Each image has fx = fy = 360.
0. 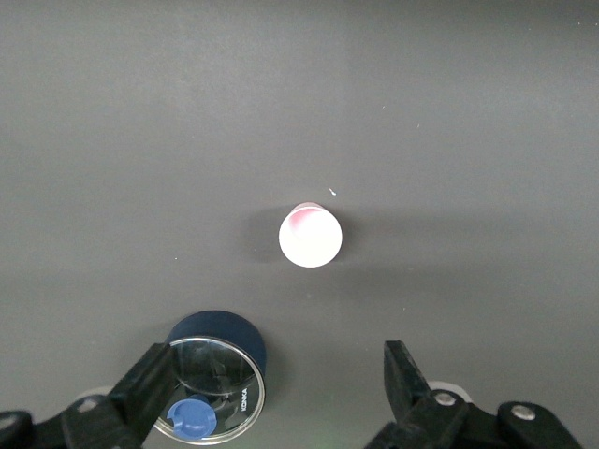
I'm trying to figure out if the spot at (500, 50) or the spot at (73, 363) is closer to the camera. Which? The spot at (500, 50)
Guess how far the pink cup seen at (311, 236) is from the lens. 47.8 cm
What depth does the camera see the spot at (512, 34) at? 45.4 cm
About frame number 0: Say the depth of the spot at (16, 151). 48.0 cm
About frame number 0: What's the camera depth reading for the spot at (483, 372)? 58.6 cm
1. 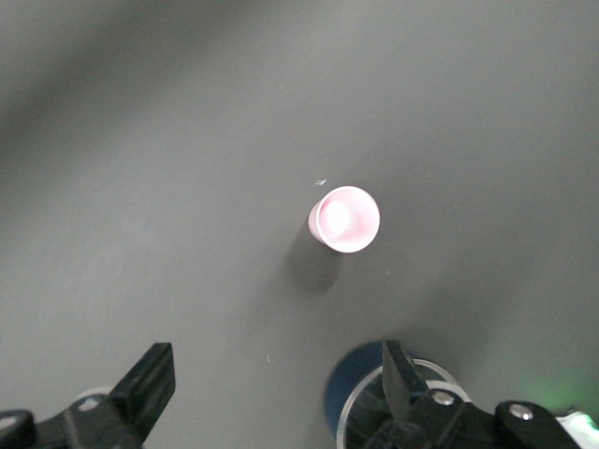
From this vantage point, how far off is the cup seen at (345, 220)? 46.2 cm
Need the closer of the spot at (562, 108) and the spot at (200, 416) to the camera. The spot at (200, 416)
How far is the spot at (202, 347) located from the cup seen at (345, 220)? 24.3 cm
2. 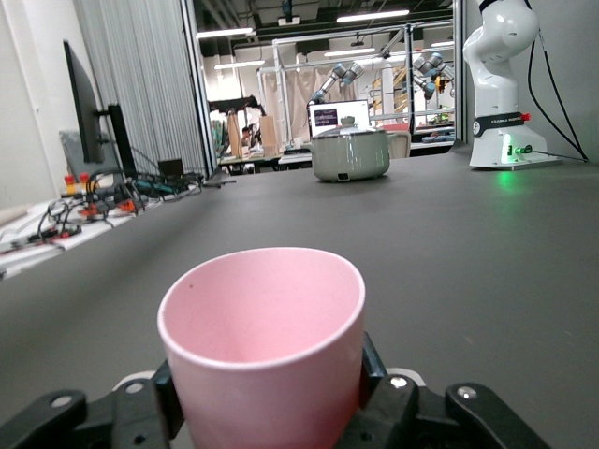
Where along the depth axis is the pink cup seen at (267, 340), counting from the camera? 15.5 cm
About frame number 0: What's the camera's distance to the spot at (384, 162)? 49.4 cm
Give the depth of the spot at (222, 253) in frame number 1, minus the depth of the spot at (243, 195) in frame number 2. -57.1 cm
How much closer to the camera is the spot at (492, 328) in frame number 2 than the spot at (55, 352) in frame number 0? 30.5 cm
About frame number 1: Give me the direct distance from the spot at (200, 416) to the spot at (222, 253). 21.0 cm
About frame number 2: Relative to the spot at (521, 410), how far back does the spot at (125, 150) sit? 109.4 cm
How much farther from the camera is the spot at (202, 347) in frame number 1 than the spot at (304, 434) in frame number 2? 35.8 cm
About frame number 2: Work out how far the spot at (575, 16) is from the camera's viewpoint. 89.8 cm
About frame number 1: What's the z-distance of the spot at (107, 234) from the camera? 43.3 cm
